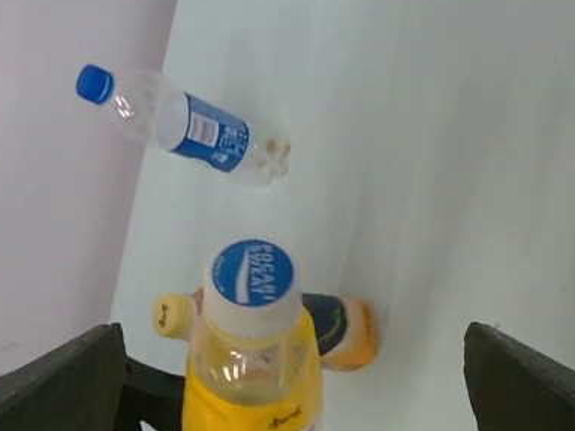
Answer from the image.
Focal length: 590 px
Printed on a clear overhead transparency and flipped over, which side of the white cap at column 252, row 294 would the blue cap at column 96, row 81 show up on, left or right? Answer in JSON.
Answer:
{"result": "right"}
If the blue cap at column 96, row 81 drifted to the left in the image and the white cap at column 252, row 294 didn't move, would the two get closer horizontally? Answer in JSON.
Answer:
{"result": "no"}
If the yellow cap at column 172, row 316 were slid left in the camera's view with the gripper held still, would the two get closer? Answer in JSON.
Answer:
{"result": "no"}
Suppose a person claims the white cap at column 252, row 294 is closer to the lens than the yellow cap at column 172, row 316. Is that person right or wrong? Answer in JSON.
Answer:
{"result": "right"}
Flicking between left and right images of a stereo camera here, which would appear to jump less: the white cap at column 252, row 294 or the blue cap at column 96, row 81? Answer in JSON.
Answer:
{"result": "the blue cap"}
